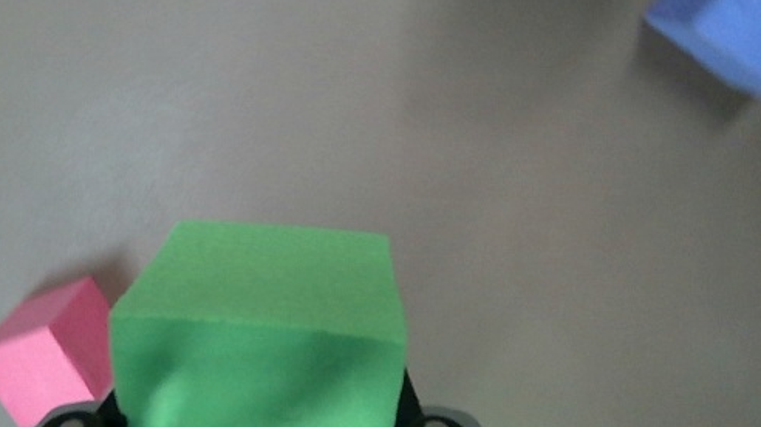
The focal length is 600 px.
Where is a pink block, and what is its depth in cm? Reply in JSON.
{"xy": [42, 361], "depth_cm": 35.1}
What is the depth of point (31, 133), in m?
0.366
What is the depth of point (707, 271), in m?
0.358
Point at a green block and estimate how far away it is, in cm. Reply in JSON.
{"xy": [259, 336], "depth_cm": 11.8}
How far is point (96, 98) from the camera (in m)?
0.354
